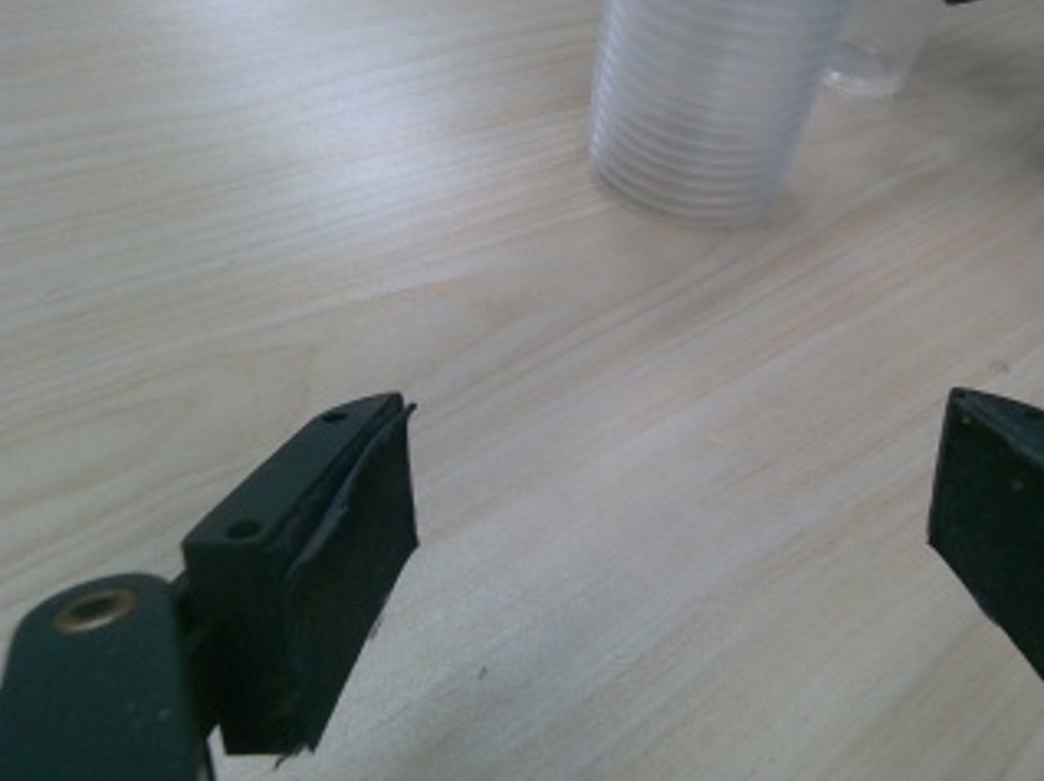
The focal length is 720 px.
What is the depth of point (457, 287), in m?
0.203
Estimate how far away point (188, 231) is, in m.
0.201
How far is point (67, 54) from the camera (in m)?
0.241
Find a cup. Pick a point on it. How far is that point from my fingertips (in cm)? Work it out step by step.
Where the fingertips would meet: pixel (665, 434), depth ≈ 11.4 cm
Cup: pixel (714, 57), depth ≈ 19.3 cm
Forward = object depth − fingertip depth = 19.3 − 11.4 = 7.9 cm
Right of the fingertips ≈ 2.0 cm
Down from the fingertips ≈ -9.8 cm
Straight-line distance = √(forward² + right² + down²) = √(7.9² + 2.0² + (-9.8)²) = 12.7 cm
